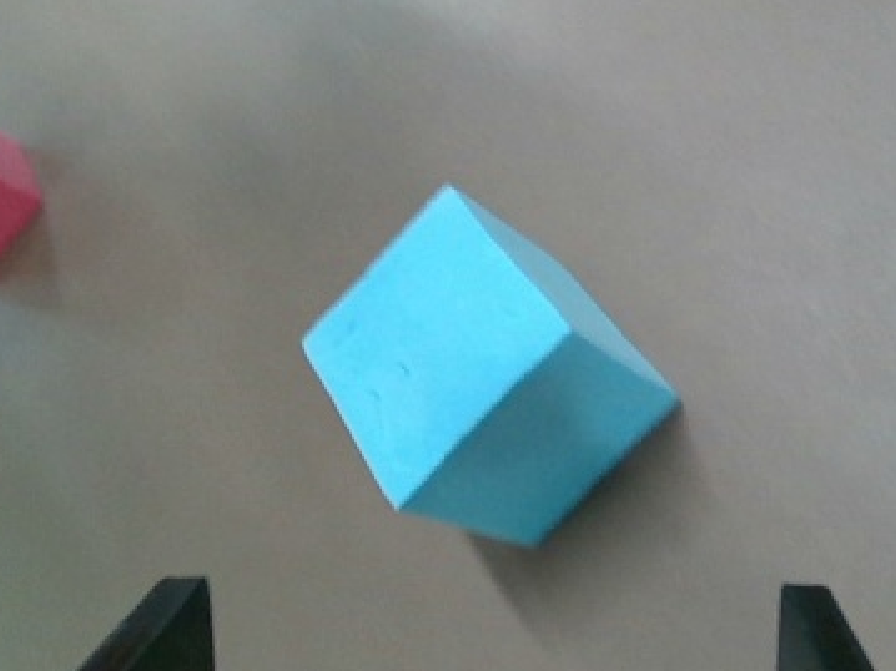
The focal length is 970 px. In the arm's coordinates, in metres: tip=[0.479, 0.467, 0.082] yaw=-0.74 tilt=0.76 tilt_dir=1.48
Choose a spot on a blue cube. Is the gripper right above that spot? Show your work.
Blue cube: pixel (487, 387)
Where the gripper would land: (703, 638)
Offset right in the image ≈ -0.023 m
Offset up in the image ≈ 0.050 m
Image right, in the arm's axes = (cos(yaw), sin(yaw)) = (cos(-0.74), sin(-0.74)) = (0.738, -0.674)
Image up, in the arm's axes = (-sin(yaw), cos(yaw)) = (0.674, 0.738)
Move = offset right * image right + offset up * image up = -0.023 * (0.738, -0.674) + 0.050 * (0.674, 0.738) = (0.017, 0.052) m
Target = tip + move = (0.479, 0.467) + (0.017, 0.052) = (0.496, 0.519) m
Distance to move = sqrt(0.017^2 + 0.052^2) = 0.055 m
Lined up (within 0.02 m)? 0.055 >= 0.02, so no
